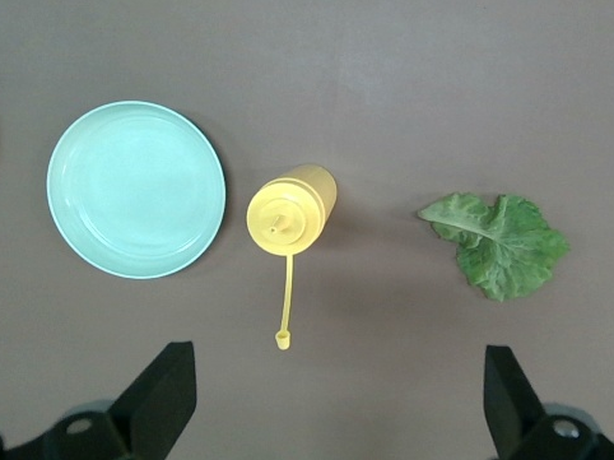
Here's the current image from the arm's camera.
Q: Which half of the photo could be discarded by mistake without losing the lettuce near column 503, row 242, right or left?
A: Left.
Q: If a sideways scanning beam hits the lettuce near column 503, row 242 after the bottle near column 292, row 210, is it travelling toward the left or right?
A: Right.
